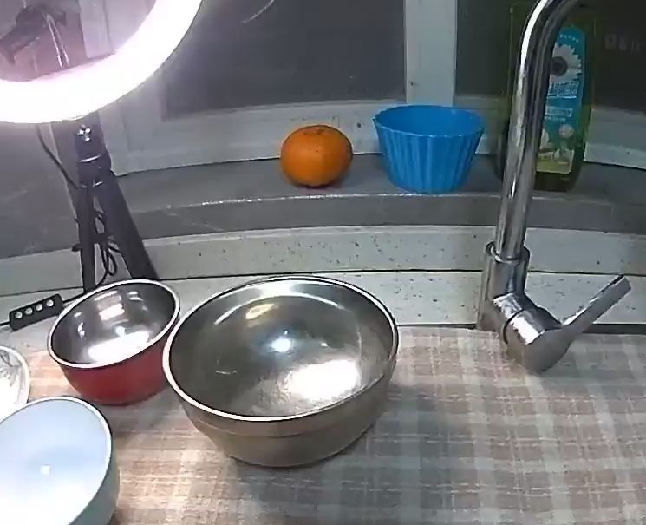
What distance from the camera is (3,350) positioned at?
16.40 inches

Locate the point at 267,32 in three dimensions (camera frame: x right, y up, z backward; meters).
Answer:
(-0.069, 0.273, -0.588)

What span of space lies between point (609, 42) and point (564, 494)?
57.4cm

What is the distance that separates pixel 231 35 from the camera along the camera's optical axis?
0.591m

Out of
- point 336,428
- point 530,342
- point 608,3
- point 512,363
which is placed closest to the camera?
point 336,428

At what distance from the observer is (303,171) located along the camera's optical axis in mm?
542

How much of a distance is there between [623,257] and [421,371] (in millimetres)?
311

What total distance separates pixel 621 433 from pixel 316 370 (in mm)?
222

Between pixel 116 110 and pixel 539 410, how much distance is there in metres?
0.585

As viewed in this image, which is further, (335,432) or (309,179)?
(309,179)

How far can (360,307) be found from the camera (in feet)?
1.199

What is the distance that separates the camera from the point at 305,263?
573 millimetres

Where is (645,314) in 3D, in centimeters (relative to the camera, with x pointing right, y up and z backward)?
(33.0, -4.0, -48.0)

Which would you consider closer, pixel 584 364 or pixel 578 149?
pixel 584 364

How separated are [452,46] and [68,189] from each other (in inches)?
17.86

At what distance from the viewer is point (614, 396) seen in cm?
35.3

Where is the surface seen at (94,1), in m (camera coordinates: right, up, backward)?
(-0.272, 0.322, -0.544)

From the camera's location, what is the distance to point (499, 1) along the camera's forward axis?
540 millimetres

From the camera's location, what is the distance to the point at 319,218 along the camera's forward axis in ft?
1.834

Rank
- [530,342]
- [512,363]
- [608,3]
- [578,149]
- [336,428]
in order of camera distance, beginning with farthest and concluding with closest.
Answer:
[608,3] → [578,149] → [512,363] → [530,342] → [336,428]

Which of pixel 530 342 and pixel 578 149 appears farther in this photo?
pixel 578 149

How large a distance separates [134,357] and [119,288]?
103 mm

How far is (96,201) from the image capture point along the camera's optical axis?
0.469 meters
